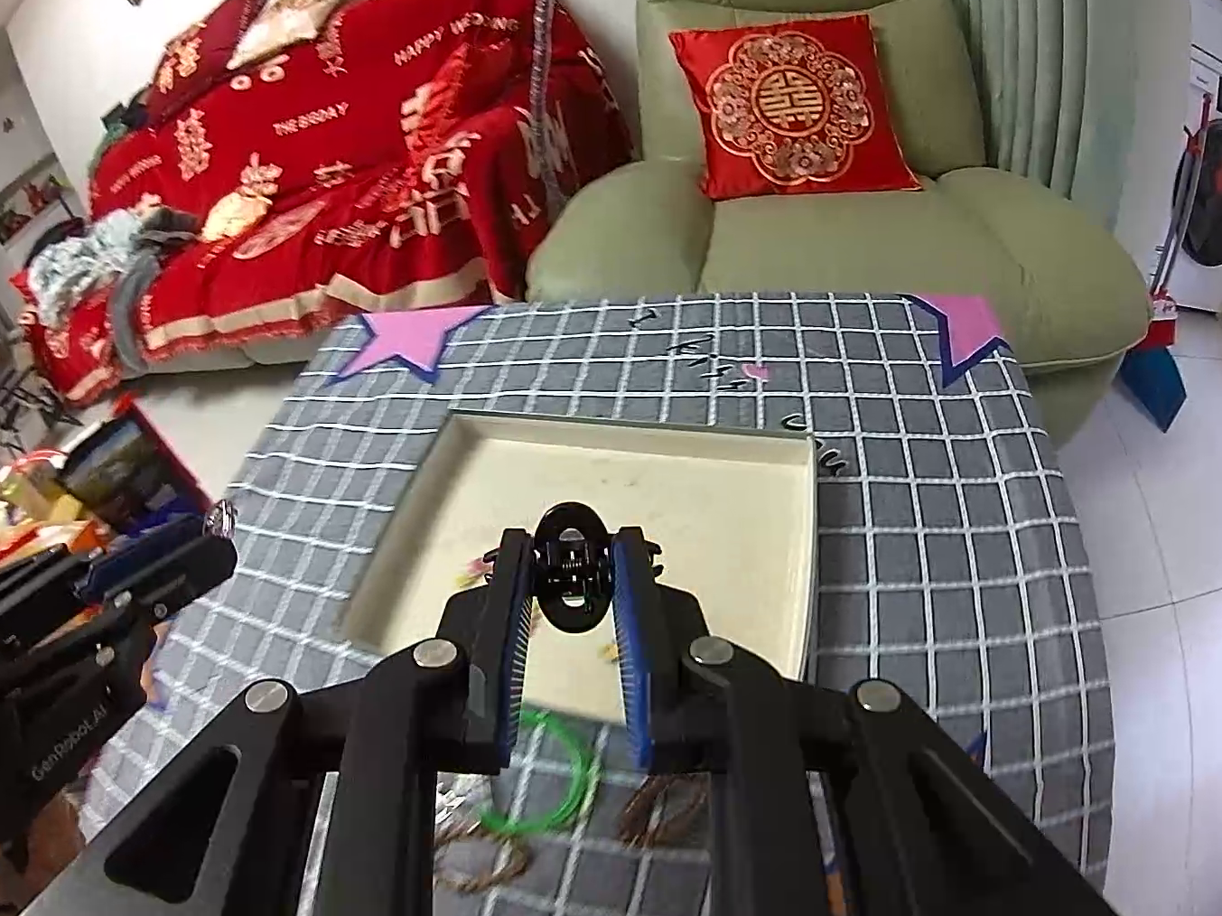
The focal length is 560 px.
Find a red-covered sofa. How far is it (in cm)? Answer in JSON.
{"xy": [367, 172], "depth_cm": 146.0}
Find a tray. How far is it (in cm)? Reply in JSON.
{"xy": [773, 514], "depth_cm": 35.7}
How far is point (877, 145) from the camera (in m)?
0.80
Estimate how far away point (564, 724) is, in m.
0.29
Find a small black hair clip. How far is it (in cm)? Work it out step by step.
Location: (573, 580)
Edge pixels: (573, 502), (573, 633)
Size in the image = 633 - 502 = 131 px
True size ≈ 2.9 cm
Distance = focal length * true size / size in the image = 560 * 2.9 / 131 = 12.4 cm
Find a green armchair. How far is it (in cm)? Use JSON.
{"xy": [809, 225], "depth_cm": 78.8}
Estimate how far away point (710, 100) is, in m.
0.89
